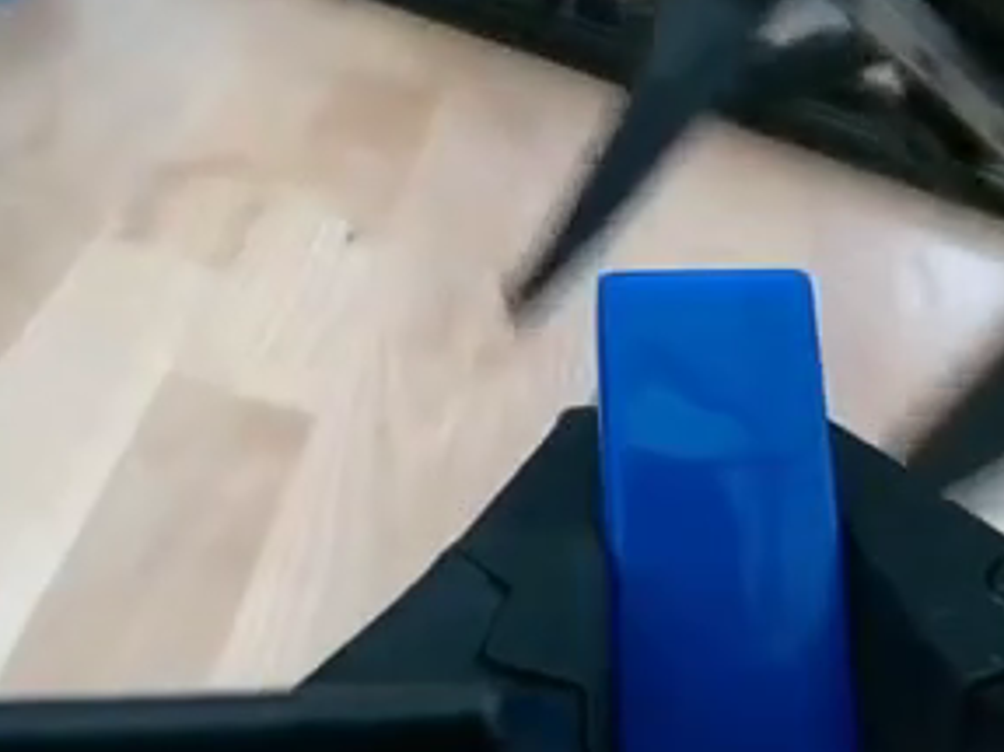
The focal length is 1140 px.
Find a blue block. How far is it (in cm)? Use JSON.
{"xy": [722, 529], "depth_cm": 7.9}
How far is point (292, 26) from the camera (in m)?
0.539
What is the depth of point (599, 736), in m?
0.064
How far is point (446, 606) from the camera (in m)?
0.067
